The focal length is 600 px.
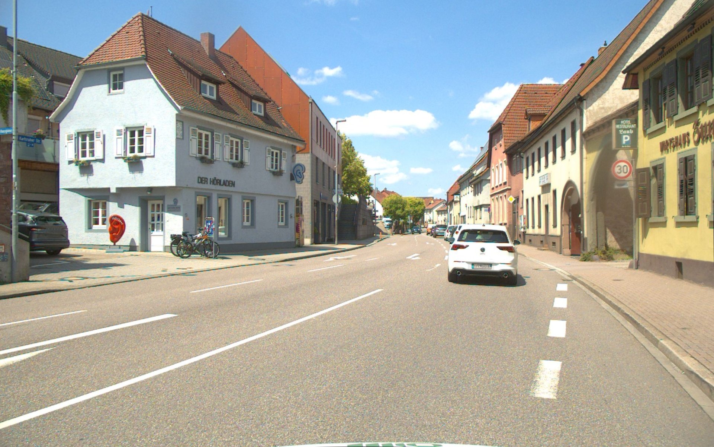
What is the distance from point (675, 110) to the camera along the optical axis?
50.8 feet

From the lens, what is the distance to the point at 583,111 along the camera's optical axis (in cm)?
2402

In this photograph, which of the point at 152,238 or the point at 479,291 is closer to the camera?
the point at 479,291

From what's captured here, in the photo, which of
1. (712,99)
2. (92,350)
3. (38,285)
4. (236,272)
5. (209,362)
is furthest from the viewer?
(236,272)

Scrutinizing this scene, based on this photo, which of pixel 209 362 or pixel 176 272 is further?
pixel 176 272

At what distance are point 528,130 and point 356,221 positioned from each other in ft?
58.6

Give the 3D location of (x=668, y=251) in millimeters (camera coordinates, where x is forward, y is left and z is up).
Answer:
(16186, -8237, -817)

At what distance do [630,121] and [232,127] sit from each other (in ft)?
55.5

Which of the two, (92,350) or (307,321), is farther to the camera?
(307,321)

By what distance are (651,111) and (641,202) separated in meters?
2.56

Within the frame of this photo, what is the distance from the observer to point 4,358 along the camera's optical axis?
260 inches

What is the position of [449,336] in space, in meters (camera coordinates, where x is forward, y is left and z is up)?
(8.24, -1.19, -1.52)

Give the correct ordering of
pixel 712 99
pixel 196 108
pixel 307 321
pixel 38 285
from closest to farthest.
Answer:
pixel 307 321 → pixel 712 99 → pixel 38 285 → pixel 196 108

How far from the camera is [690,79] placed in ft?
50.0

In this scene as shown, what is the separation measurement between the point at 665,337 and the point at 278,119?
28.6 meters

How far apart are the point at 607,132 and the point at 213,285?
1493cm

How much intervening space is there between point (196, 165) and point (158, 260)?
16.0ft

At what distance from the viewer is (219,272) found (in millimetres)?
19647

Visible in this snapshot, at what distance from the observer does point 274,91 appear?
137 feet

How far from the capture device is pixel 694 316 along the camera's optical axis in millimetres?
9429

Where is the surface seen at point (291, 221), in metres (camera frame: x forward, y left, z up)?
(33.83, 4.02, -0.07)

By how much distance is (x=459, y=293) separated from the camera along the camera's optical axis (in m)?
13.0

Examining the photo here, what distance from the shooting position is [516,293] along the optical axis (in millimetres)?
13337
